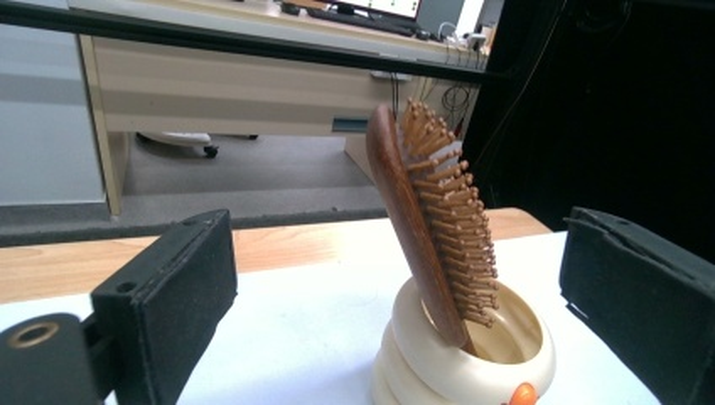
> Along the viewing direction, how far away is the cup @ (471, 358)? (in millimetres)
196 mm.
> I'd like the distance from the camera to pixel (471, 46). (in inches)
62.0 in.
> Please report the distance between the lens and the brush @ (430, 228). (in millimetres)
162 mm.
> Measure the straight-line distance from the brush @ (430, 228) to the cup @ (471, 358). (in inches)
3.4 in.
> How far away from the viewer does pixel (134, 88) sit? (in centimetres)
114.0 cm.
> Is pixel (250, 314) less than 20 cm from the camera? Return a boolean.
False
